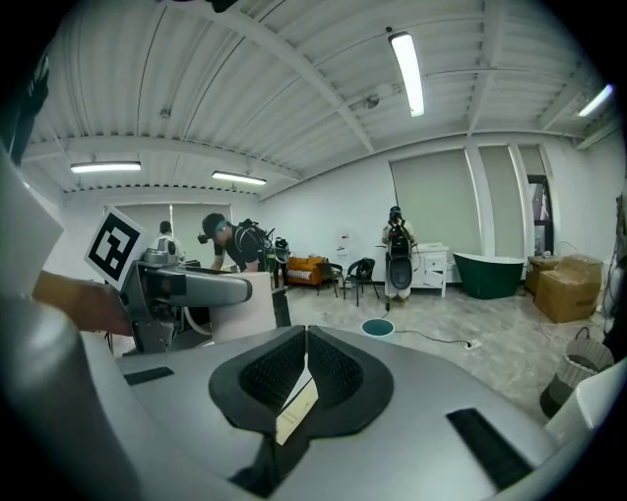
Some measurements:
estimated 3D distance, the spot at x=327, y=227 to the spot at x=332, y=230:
15.1 centimeters
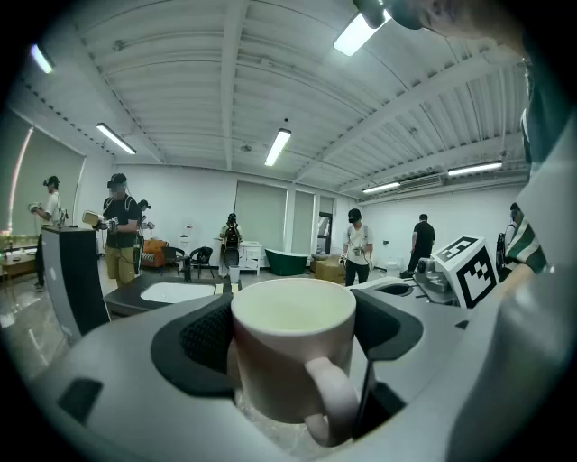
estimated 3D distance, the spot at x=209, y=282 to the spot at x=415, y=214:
526.6 centimeters
